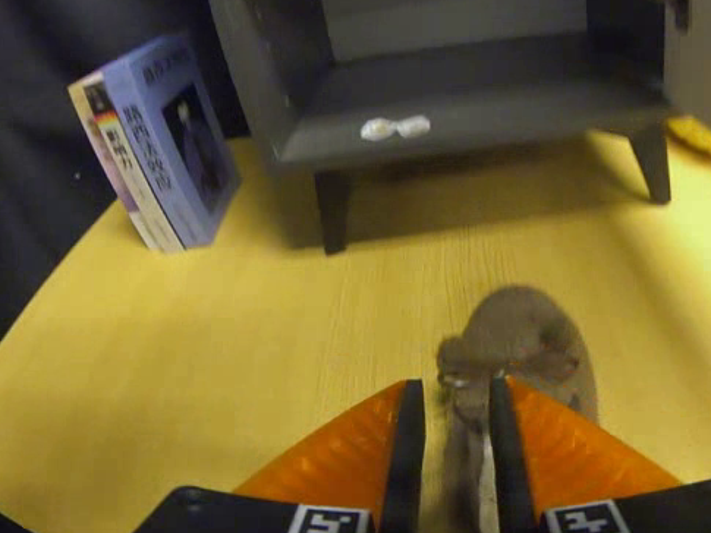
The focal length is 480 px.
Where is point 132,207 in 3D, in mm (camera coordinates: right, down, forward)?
(-254, -64, 500)

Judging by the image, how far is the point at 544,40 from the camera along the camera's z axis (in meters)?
0.491

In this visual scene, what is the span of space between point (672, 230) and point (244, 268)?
0.417 m

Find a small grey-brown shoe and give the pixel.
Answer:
(516, 340)

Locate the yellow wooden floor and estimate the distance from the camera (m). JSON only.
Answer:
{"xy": [210, 340], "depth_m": 0.401}

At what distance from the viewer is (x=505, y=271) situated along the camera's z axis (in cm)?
39.4

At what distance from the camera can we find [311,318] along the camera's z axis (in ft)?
1.314

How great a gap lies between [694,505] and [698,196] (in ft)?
1.498

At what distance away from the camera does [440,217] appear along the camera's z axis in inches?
18.94

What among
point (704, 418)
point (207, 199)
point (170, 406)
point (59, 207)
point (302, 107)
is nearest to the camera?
point (704, 418)

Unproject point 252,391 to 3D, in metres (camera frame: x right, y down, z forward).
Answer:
(-0.079, 0.108, 0.344)

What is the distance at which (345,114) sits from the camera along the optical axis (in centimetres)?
42.2

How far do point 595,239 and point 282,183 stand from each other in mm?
405

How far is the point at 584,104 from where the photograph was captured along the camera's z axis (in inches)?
13.19

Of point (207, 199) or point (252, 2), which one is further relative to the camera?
point (207, 199)

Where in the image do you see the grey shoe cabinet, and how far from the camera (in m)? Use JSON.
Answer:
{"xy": [431, 79], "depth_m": 0.451}

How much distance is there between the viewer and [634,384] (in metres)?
0.268

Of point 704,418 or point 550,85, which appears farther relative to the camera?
point 550,85

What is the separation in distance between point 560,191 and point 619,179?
2.76 inches

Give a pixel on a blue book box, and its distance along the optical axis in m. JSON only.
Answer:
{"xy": [160, 142], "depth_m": 0.441}

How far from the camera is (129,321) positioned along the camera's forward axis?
443mm
